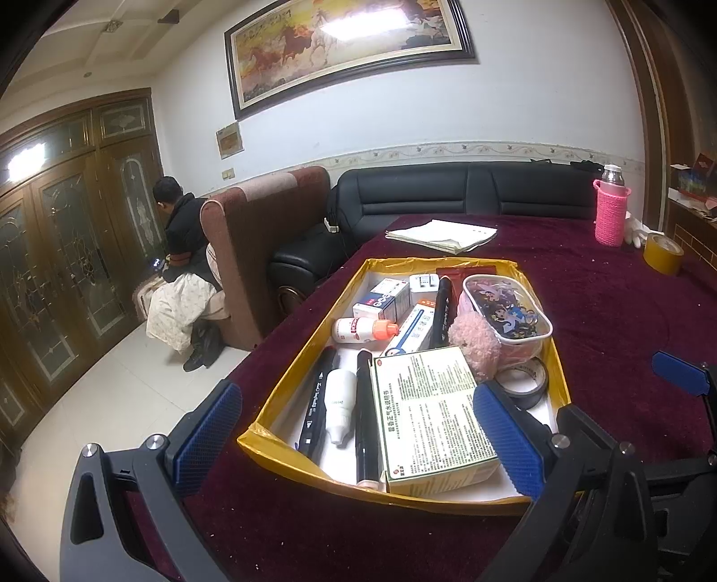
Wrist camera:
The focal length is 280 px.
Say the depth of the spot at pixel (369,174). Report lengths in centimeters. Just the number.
158.6
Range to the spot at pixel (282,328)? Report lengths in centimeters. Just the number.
35.4
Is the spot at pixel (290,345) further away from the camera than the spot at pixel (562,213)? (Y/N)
N.
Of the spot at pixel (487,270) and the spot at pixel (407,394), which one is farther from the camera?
spot at pixel (487,270)
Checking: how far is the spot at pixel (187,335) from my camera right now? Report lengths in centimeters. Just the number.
147.4
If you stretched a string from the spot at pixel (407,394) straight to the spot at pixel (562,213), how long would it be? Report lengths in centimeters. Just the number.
159.3
